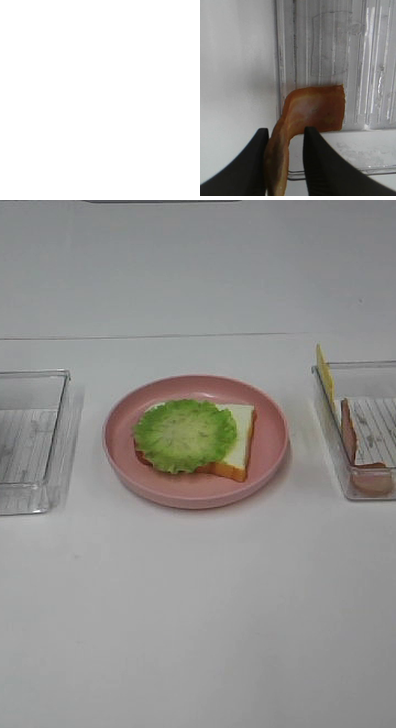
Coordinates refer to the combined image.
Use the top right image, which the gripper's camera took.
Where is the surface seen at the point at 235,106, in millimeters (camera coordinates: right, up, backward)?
(-54, -7, -173)

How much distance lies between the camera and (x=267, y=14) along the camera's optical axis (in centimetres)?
15.3

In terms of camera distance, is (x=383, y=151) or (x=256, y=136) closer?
(x=256, y=136)

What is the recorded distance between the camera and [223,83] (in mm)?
166

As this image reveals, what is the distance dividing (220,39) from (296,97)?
0.250 ft

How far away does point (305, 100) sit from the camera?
173 millimetres

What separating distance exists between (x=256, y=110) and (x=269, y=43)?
0.194 ft

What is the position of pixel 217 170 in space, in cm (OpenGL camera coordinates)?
(-7.6, -6.8, -19.0)

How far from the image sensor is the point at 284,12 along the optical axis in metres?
0.155

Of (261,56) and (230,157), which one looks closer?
(261,56)

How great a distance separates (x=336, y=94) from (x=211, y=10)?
0.396 feet

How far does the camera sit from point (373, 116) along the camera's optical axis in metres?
0.193

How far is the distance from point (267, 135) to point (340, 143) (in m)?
0.093

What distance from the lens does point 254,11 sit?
0.152 meters

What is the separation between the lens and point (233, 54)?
0.159 meters

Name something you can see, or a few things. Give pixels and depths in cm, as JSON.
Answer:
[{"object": "brown meat strip", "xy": [314, 108], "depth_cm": 17.8}]

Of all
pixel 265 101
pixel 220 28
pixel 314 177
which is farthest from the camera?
pixel 265 101

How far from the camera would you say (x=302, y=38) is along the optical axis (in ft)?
0.535
